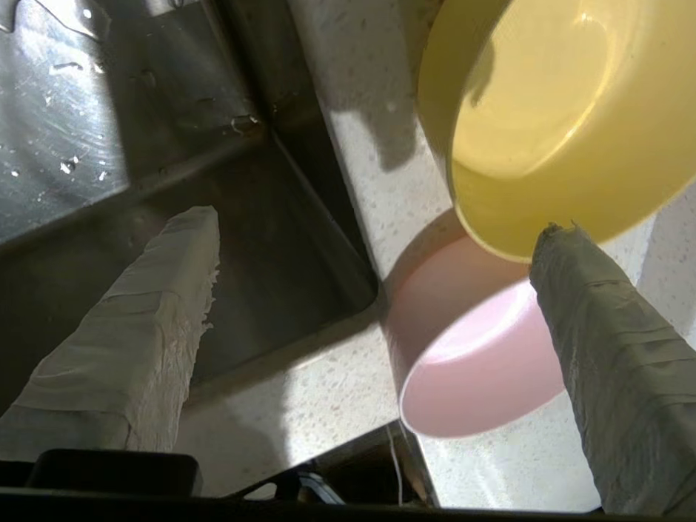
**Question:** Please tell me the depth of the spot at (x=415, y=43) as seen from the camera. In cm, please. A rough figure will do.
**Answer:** 17

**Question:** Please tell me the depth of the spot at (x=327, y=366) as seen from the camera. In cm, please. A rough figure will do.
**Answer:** 26

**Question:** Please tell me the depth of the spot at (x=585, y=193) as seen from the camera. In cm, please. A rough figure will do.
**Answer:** 22

